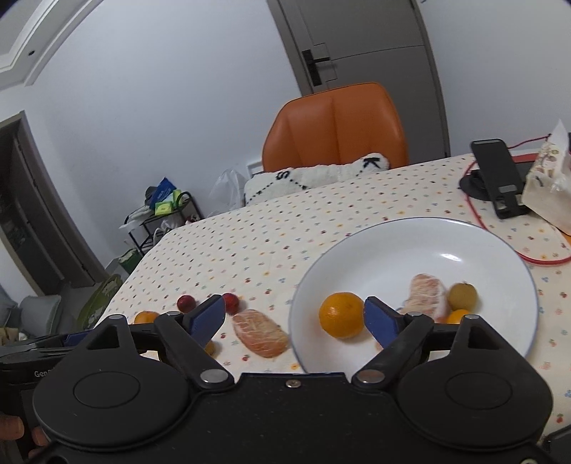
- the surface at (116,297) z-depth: 41.7 centimetres
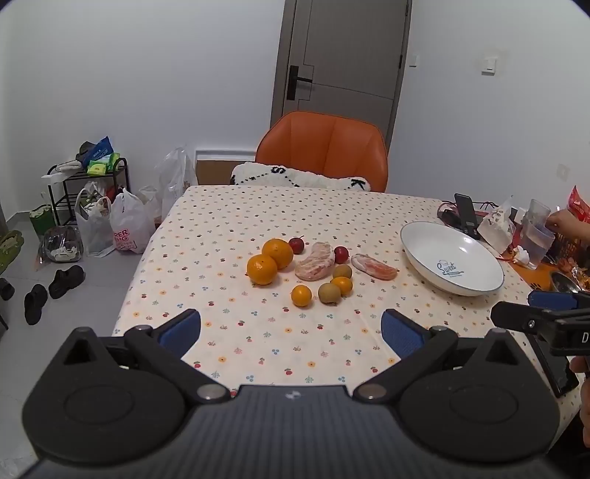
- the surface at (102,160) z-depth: 143.7 centimetres
